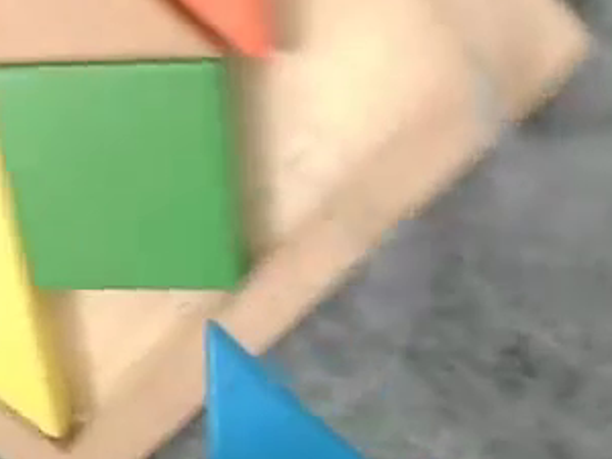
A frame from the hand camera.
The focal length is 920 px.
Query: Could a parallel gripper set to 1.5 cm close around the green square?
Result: no
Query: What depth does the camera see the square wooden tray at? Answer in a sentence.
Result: The image puts the square wooden tray at a depth of 12.8 cm.
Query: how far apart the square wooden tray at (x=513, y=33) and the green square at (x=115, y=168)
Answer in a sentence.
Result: distance from the square wooden tray to the green square is roughly 6.1 cm
